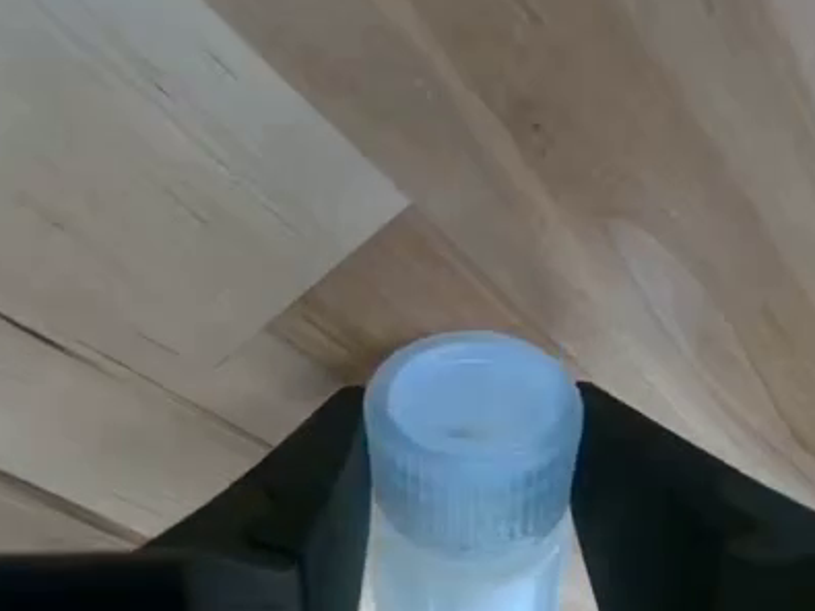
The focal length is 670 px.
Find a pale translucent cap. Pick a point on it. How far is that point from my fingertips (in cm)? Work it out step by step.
Where the fingertips would meet: at (471, 412), depth: about 10.9 cm
Pale translucent cap: at (473, 401), depth: about 9.4 cm
Forward = object depth - fingertip depth = 9.4 - 10.9 = -1.5 cm
Right of the fingertips: about -0.1 cm
Down from the fingertips: about -0.4 cm
Total distance = sqrt(forward^2 + right^2 + down^2) = sqrt((-1.5)^2 + (-0.1)^2 + (-0.4)^2) = 1.6 cm
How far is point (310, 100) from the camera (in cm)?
8.6
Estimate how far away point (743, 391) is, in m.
0.124
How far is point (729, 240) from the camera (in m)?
0.104
